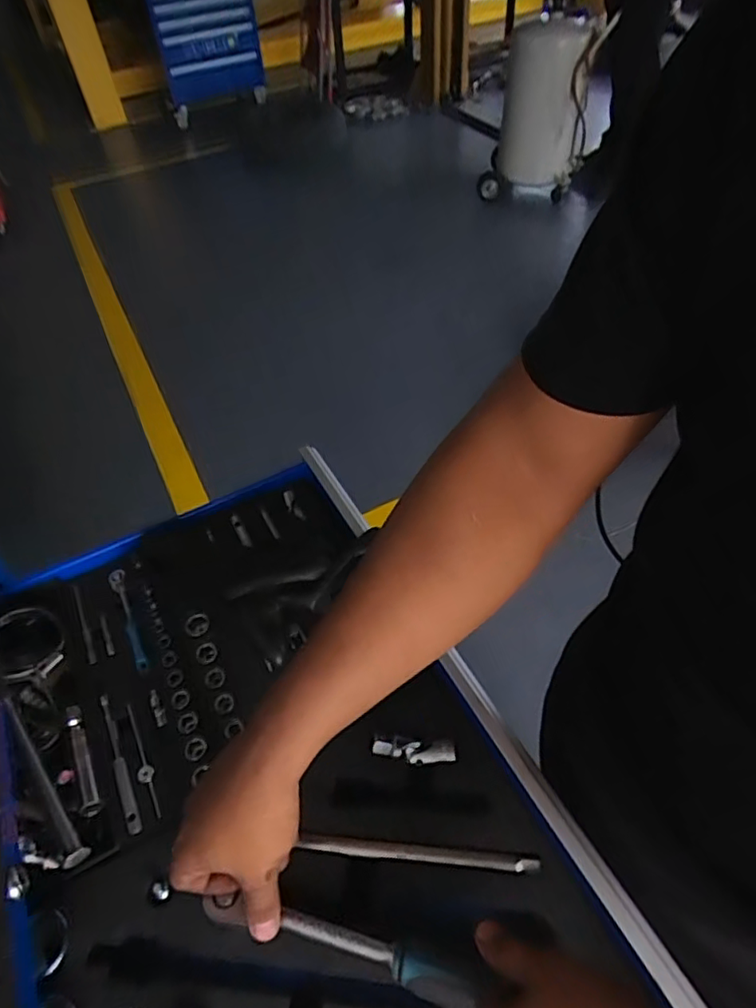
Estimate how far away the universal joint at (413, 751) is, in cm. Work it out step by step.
Edges: (370, 749), (456, 755)
True size ≈ 7.1 cm
Size in pixels = sqrt((456 - 370)^2 + (755 - 749)^2) = 86 px
Focal length ≈ 580 px
Depth = focal length * true size / size in pixels = 580 * 7.1 / 86 = 47.9 cm
